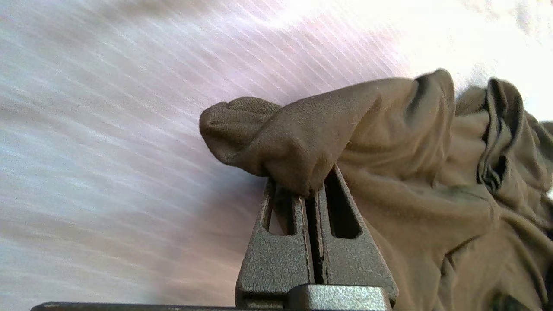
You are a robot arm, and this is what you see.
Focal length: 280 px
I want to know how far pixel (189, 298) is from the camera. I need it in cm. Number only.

13.1

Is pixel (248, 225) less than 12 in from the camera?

Yes.

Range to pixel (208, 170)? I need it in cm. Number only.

13.9

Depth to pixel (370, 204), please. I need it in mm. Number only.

180

